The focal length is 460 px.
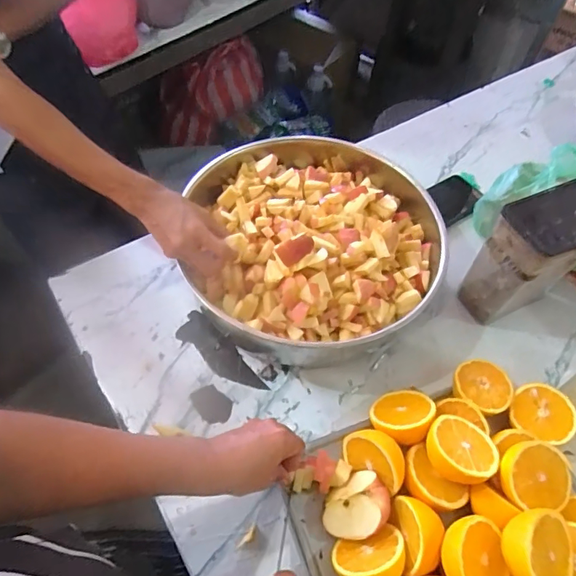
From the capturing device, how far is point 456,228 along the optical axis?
0.783 meters

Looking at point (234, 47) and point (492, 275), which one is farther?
point (234, 47)

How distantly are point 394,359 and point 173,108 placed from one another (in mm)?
1345

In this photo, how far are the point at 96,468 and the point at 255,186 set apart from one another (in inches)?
16.67

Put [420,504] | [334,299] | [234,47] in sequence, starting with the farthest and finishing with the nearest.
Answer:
[234,47]
[334,299]
[420,504]

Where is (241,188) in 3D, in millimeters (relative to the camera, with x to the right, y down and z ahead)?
(-67, -145, 674)

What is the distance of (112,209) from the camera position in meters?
0.880

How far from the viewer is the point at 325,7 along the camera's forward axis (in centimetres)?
212.3

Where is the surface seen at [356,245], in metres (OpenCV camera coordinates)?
(0.088, -0.055, 0.600)

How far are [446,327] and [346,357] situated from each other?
0.168m

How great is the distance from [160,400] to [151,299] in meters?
0.161

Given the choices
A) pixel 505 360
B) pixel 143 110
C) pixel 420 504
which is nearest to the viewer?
pixel 420 504

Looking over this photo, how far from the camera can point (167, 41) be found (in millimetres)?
1117

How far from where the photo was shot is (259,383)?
2.025ft

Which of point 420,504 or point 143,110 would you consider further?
point 143,110

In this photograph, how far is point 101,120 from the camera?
1.618 metres

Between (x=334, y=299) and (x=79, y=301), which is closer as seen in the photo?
(x=334, y=299)

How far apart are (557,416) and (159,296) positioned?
548mm

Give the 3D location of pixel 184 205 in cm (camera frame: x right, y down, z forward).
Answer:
(-12.6, -10.1, 56.7)

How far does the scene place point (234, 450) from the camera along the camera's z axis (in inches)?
17.63

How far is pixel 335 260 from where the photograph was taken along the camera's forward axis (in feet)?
1.905

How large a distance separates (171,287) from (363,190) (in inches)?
12.43

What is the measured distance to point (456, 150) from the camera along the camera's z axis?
2.932 ft
